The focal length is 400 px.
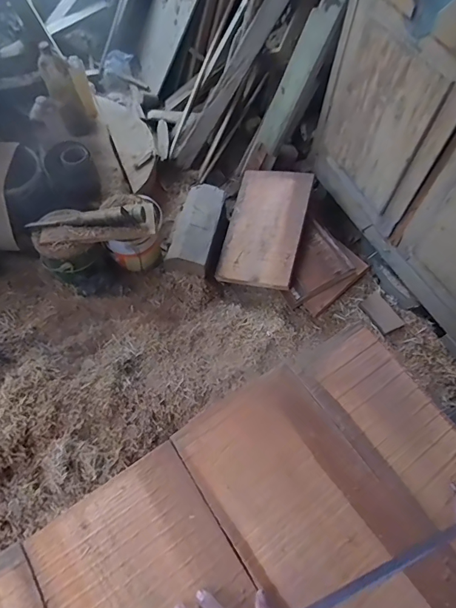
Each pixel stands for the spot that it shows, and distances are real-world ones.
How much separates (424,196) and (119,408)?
943mm

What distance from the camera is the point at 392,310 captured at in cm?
125.3

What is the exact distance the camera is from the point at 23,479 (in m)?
0.928

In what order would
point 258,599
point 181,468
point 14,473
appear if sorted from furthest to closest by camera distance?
point 14,473, point 181,468, point 258,599

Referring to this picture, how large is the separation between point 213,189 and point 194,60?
0.589 m

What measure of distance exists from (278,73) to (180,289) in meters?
0.852

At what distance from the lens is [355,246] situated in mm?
1401

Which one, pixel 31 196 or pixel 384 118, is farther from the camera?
pixel 31 196

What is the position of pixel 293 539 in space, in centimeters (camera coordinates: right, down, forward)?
(9.6, 34.3, 58.7)

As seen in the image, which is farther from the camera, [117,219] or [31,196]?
[31,196]

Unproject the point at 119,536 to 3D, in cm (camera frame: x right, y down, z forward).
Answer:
(-15.5, 33.2, 57.7)

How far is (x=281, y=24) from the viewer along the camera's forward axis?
1.328 meters

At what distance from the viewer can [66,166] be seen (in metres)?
1.232

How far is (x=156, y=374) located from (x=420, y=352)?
2.554ft

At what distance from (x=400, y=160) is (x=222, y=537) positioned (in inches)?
38.44

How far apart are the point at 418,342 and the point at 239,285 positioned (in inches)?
22.68

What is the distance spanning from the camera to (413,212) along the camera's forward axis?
1088 millimetres

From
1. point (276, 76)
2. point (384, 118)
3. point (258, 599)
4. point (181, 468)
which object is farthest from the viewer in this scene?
point (276, 76)

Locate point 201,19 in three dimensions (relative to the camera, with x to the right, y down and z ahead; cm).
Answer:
(-9.7, -102.8, 145.7)

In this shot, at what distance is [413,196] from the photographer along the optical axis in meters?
1.067

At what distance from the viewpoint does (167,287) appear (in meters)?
1.276

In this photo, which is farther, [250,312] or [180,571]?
[250,312]

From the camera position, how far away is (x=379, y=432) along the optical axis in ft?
2.233
